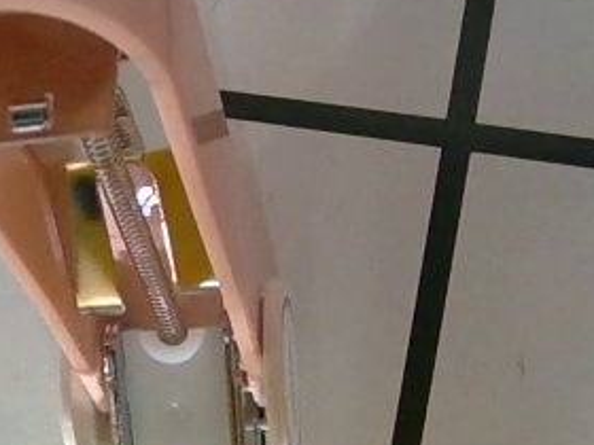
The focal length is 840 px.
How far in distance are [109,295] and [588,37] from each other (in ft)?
0.24

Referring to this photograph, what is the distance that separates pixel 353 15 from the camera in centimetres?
12.2

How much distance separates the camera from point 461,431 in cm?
11.9

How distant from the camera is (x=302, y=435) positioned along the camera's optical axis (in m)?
0.12

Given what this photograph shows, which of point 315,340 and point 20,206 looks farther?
point 315,340

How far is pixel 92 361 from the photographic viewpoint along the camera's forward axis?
0.314 ft

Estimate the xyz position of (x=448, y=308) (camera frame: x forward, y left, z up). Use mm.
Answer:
(119, -21, -12)

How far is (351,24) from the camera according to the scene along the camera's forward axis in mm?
122

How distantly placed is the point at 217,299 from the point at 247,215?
0.75 inches

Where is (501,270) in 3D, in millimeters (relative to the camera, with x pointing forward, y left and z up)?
(119, -28, -7)

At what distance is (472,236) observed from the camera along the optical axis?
120 mm

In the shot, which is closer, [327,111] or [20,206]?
[20,206]

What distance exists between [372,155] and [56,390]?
58 mm

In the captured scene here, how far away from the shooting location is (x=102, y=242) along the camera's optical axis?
0.09 metres

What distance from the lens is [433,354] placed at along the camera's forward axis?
11.9cm

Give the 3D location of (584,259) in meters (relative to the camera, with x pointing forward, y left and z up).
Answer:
(0.118, -0.039, -0.005)

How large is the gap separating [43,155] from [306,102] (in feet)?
0.17

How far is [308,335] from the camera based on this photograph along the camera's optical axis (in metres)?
0.12

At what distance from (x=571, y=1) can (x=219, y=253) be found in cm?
6.9

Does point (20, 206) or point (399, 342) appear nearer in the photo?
point (20, 206)

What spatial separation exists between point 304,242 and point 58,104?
62mm
